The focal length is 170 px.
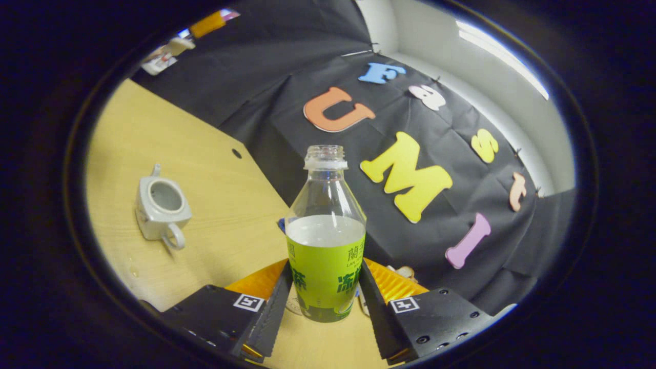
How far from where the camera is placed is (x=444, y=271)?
1.654ft

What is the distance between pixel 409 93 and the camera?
2.469ft

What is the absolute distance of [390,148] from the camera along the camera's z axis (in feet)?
2.174

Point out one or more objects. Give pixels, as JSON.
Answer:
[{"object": "wooden table", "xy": [154, 143]}, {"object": "teapot", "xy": [161, 207]}, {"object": "water bottle", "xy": [326, 241]}]

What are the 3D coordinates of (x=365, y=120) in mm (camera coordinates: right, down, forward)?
(170, -376, 726)

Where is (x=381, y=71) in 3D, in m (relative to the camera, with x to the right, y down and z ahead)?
(0.363, -0.941, 0.832)

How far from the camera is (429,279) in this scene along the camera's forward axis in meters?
0.514

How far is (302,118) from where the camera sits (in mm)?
753

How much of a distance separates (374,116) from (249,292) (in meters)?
0.863

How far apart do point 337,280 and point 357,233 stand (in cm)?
4.2

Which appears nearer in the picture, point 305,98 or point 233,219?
point 233,219

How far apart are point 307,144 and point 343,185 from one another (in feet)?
2.099

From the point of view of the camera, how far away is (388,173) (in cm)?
64.2

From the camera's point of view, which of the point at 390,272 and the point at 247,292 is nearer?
the point at 247,292

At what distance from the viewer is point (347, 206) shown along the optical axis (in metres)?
0.108

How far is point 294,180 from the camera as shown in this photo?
68.0 cm

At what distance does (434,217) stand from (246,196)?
2.337ft
